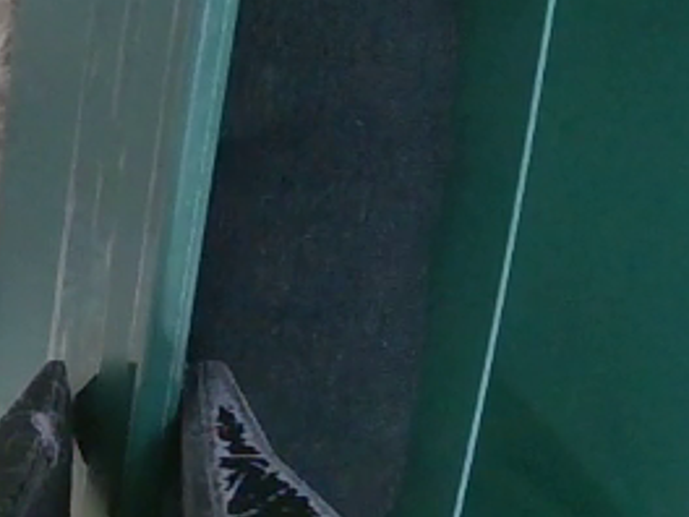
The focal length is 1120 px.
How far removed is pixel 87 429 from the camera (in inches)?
5.33

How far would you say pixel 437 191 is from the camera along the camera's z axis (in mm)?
169

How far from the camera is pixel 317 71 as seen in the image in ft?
0.497

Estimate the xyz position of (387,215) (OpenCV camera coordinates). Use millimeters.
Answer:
(5, -6, 162)

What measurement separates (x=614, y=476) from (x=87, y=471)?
124 millimetres

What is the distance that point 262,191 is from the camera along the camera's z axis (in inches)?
5.95

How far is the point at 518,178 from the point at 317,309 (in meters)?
0.037

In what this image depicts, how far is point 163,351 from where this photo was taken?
11.9 cm

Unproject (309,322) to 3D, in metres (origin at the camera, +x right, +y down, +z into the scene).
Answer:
(-0.006, 0.009, 0.158)

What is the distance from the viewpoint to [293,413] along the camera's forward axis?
0.525ft

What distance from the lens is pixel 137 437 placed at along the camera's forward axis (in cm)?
12.2

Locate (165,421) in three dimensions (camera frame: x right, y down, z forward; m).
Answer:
(-0.020, 0.018, 0.122)

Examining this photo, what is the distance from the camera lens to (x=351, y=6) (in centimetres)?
15.2

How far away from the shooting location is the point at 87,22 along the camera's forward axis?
0.146 metres
